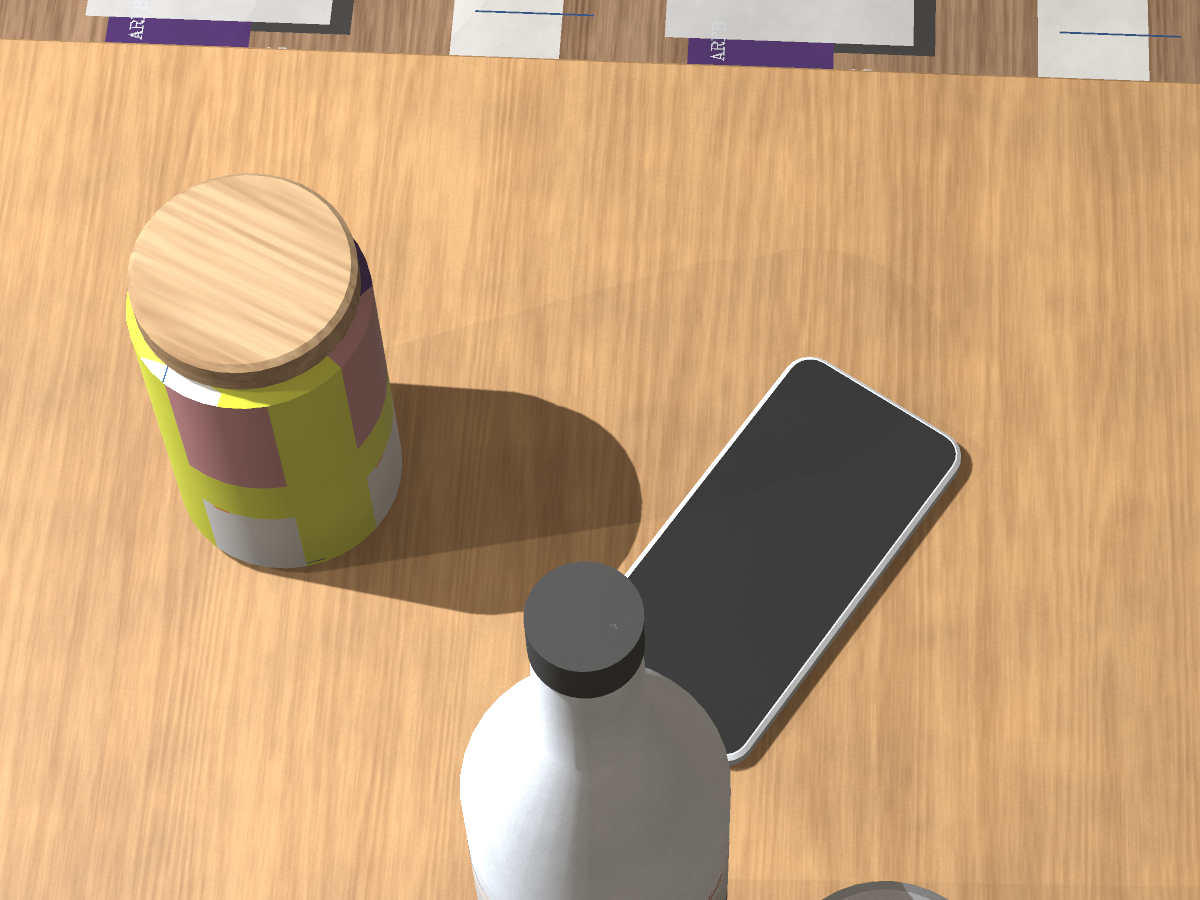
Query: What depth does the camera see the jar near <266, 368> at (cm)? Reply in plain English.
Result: Roughly 99.5 centimeters from the viewpoint.
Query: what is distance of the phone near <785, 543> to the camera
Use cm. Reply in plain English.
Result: Its depth is about 111.4 centimeters.
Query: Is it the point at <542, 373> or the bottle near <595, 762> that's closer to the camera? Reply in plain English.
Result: The bottle near <595, 762> is closer.
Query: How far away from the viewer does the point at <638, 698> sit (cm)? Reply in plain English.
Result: I'd estimate 81.1 centimeters.
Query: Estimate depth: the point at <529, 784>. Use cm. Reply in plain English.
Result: Depth: 84.6 centimeters.
